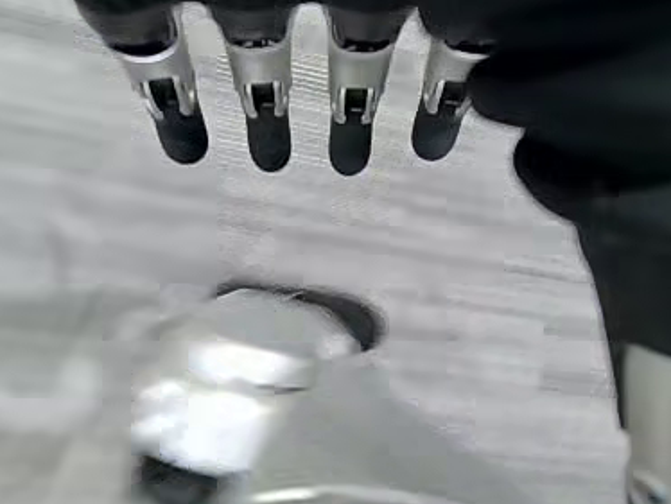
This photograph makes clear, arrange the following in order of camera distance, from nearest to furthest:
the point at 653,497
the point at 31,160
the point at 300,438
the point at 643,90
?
the point at 643,90
the point at 653,497
the point at 300,438
the point at 31,160

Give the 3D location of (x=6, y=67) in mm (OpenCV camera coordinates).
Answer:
(-327, -183, 580)

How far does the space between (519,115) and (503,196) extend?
0.64 meters

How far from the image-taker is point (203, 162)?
0.61 meters

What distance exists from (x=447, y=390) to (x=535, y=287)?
168 mm

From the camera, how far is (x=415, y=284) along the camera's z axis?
634 mm

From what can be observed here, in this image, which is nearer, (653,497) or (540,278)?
(653,497)

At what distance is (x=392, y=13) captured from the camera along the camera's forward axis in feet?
0.39

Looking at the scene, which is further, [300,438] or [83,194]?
[83,194]

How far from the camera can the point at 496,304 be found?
0.65 metres

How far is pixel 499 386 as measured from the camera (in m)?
0.64

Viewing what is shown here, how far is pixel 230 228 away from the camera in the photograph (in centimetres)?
60.0

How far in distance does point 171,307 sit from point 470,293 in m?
0.33

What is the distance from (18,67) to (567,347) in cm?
67.2

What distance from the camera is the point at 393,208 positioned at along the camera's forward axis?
2.115 feet

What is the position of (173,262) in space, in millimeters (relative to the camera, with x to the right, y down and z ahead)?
(-167, 12, 581)

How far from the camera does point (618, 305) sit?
69mm

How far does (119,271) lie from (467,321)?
38.1cm

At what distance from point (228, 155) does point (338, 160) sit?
437mm

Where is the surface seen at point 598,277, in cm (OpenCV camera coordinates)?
(3.4, 0.3, 7.3)

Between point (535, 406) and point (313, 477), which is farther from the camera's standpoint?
point (535, 406)

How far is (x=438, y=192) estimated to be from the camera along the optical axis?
0.66m

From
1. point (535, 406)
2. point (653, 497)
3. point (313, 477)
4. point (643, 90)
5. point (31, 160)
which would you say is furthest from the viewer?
point (535, 406)
